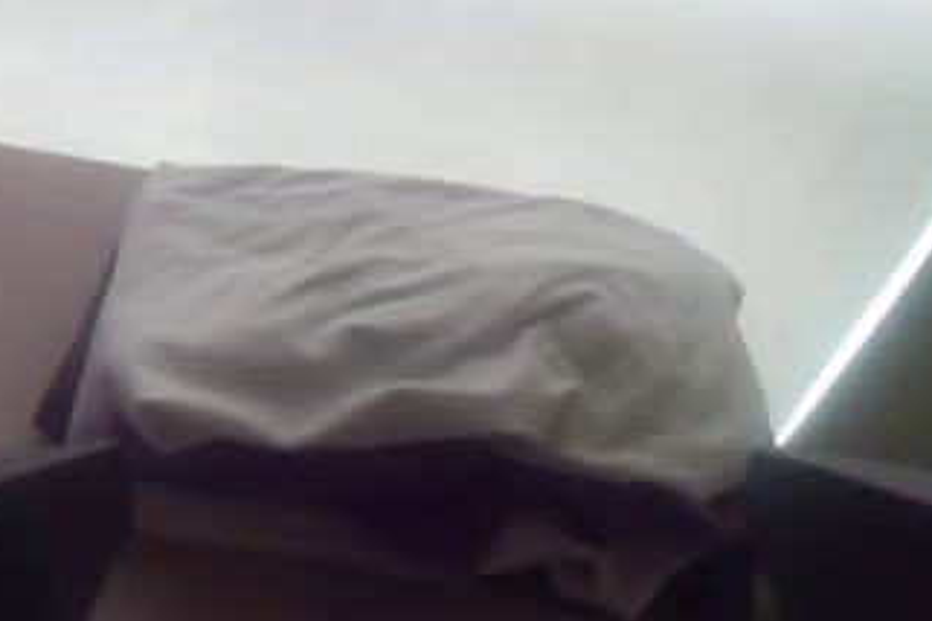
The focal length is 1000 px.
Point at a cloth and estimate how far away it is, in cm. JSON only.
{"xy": [419, 372], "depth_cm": 37.9}
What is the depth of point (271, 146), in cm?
72.6
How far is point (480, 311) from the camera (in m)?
0.398
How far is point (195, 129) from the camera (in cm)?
71.3
